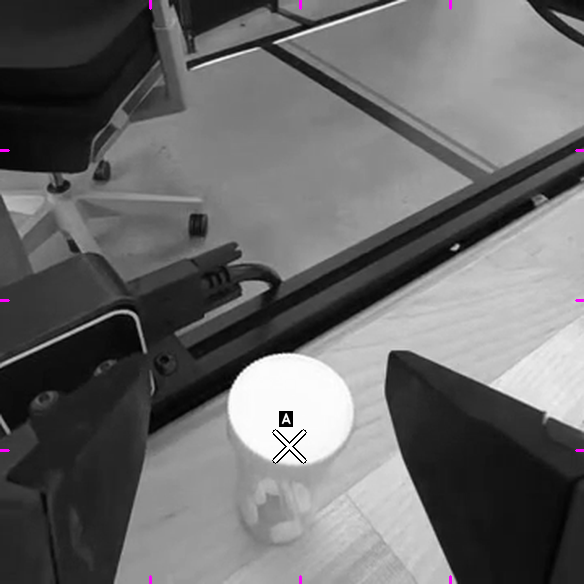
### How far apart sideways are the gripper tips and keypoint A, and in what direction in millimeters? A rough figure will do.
right: 2

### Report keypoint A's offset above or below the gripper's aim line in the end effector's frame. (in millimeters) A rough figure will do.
down: 12

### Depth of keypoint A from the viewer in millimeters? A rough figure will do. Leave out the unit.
106

